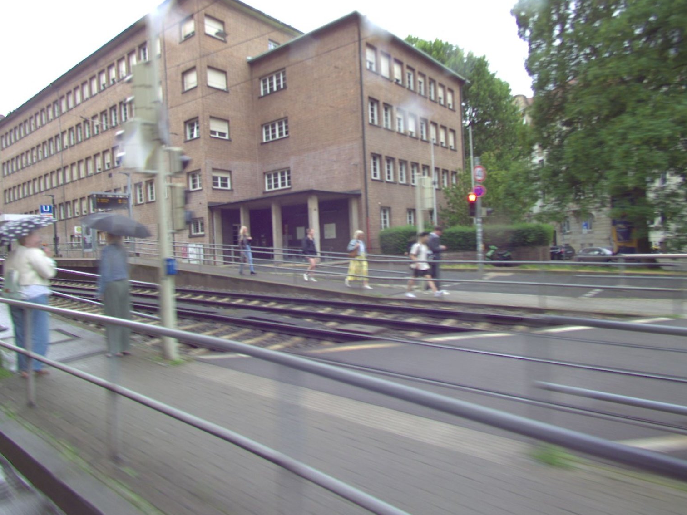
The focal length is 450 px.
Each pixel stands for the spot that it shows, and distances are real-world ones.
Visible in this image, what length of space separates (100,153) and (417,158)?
26742 mm

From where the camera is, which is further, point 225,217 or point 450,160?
point 450,160

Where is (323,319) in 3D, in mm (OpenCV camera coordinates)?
(-418, 1252, 9428)

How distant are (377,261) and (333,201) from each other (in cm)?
1720

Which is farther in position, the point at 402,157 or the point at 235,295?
the point at 402,157

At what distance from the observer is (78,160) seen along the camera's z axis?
40163 mm

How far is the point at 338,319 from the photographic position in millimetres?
9180

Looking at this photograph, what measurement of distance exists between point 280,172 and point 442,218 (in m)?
12.3

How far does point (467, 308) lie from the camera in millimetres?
10160

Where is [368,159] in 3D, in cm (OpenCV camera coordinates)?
(149, -590, 2806)

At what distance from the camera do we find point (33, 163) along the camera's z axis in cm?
4759

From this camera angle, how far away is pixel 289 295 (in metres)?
13.6

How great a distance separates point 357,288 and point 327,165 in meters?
16.8

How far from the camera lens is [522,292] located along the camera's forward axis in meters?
12.9

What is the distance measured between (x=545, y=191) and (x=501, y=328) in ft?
44.1

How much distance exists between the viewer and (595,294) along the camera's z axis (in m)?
12.1

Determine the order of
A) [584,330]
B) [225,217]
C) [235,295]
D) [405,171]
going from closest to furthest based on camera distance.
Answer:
1. [584,330]
2. [235,295]
3. [225,217]
4. [405,171]

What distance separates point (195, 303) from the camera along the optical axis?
12161 millimetres

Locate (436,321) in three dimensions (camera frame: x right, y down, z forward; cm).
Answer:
(182, 125, 924)

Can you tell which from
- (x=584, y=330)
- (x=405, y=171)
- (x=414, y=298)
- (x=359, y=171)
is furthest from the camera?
(x=405, y=171)

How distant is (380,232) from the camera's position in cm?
2891

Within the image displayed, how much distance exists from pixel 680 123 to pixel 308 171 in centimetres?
1901

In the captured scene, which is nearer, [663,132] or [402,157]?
[663,132]
